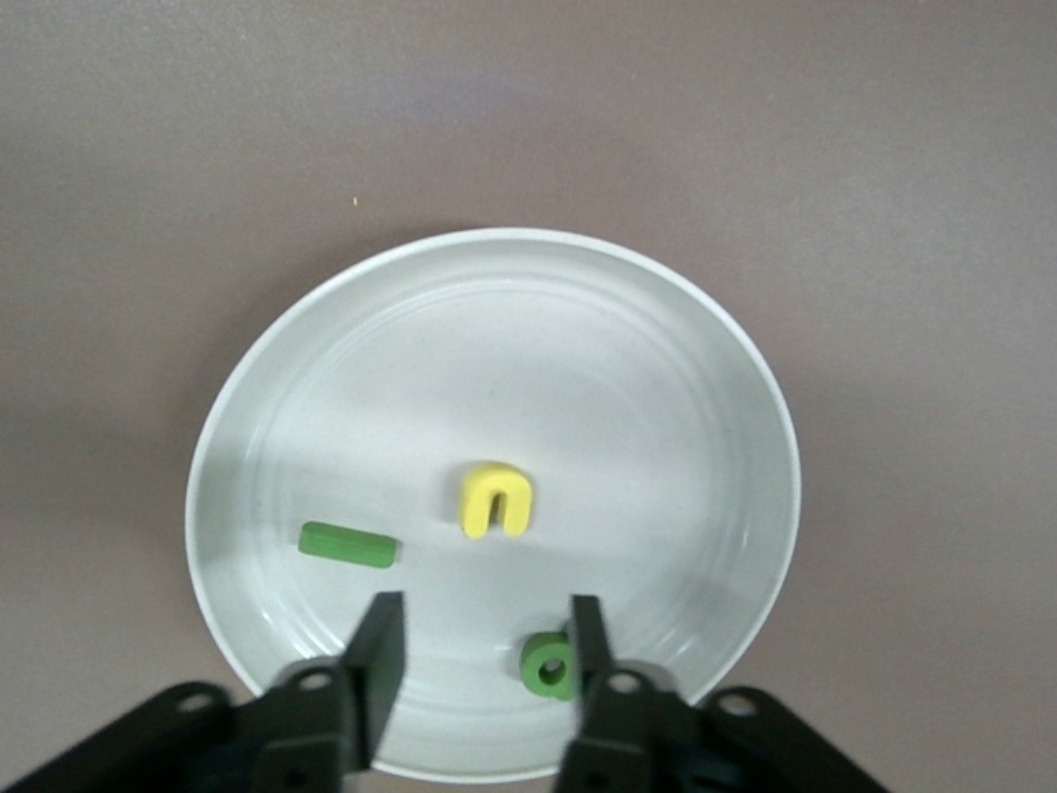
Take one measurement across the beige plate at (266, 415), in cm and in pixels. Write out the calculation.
True span ≈ 19.4 cm
Opposite edges: (215, 640), (766, 362)
Span in pixels = √((766 − 215)² + (640 − 362)²) = 617 px
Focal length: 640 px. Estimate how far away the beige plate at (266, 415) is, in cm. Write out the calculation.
Depth = focal length × true span / span in pixels = 640 × 19.4 / 617 = 20.1 cm
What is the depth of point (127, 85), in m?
0.18
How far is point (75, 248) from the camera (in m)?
0.19
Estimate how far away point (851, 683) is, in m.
0.28
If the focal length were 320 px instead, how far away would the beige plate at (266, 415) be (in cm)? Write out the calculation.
Depth = focal length × true span / span in pixels = 320 × 19.4 / 617 = 10.1 cm
